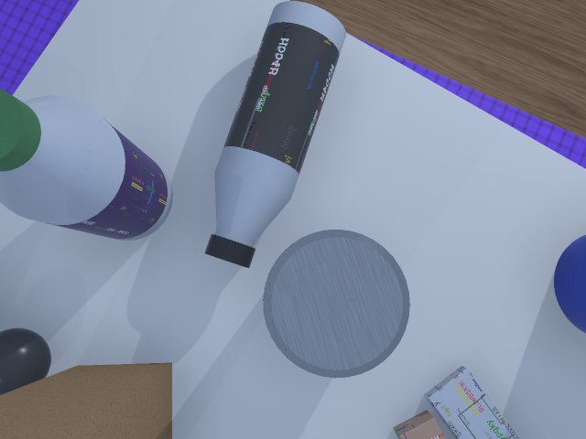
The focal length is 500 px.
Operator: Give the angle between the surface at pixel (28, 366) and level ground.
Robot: 52 degrees
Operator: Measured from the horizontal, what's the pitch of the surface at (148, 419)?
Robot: 90 degrees
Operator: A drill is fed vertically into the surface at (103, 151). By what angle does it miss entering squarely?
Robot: 62 degrees
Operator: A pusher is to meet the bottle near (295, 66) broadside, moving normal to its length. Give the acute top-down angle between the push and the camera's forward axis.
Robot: 72 degrees
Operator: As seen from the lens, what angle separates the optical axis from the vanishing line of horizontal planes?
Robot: 83 degrees
